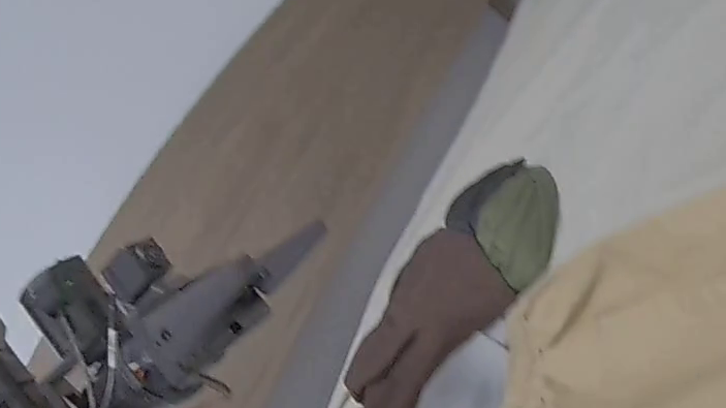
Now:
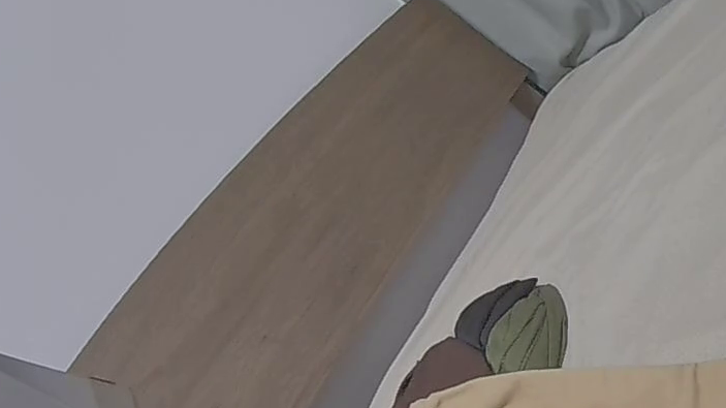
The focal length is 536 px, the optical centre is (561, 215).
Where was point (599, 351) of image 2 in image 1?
[595, 216]
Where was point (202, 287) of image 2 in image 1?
[187, 209]
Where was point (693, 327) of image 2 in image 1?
[690, 175]
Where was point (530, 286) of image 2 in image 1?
[518, 167]
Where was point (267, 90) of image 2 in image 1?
[237, 6]
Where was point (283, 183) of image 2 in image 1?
[260, 97]
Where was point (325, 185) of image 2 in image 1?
[304, 95]
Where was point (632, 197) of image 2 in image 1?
[619, 67]
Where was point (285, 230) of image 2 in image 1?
[266, 144]
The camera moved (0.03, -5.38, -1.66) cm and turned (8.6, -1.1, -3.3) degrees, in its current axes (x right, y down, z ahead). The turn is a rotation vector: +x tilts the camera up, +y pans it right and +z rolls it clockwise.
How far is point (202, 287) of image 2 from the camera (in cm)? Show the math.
In image 1: (187, 209)
Lens distortion: too large to triangulate
Depth ≈ 87.0 cm
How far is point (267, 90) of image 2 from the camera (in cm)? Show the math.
In image 1: (237, 6)
Lens distortion: too large to triangulate
Depth ≈ 113.3 cm
